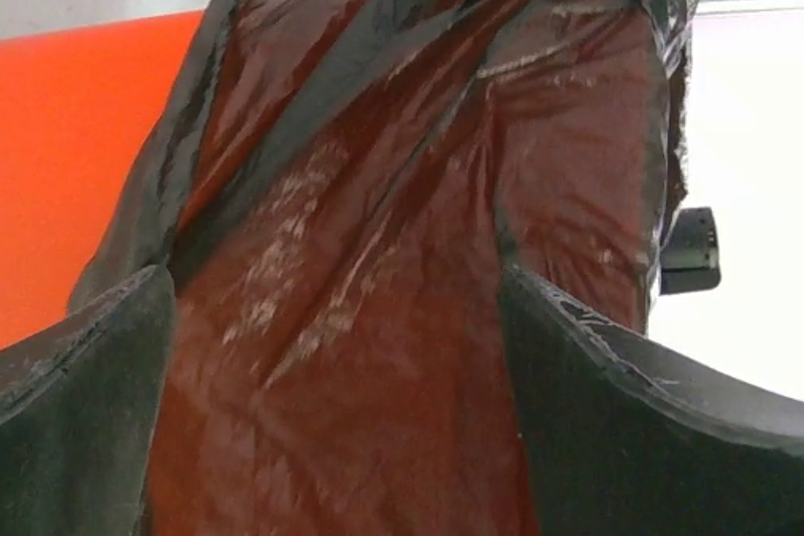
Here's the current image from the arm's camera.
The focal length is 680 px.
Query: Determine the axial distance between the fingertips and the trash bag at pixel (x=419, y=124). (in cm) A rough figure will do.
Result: Estimated 4cm.
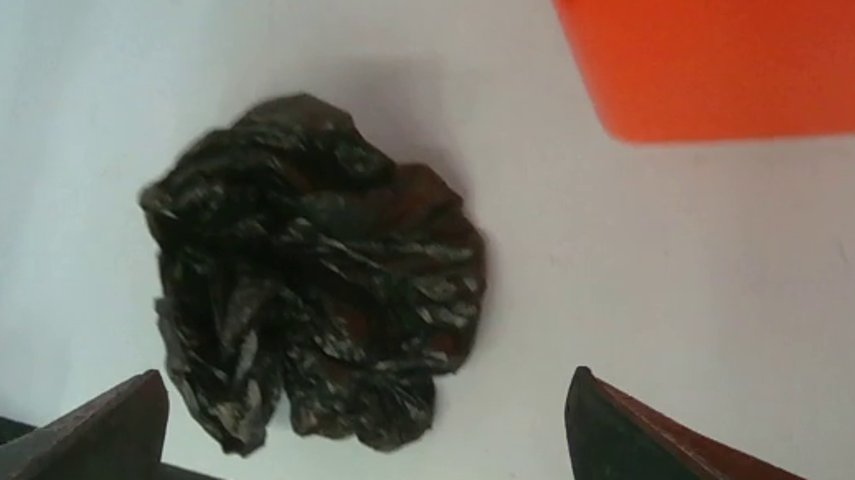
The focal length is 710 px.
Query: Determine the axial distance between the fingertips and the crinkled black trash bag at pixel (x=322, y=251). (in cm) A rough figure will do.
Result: Estimated 27cm.
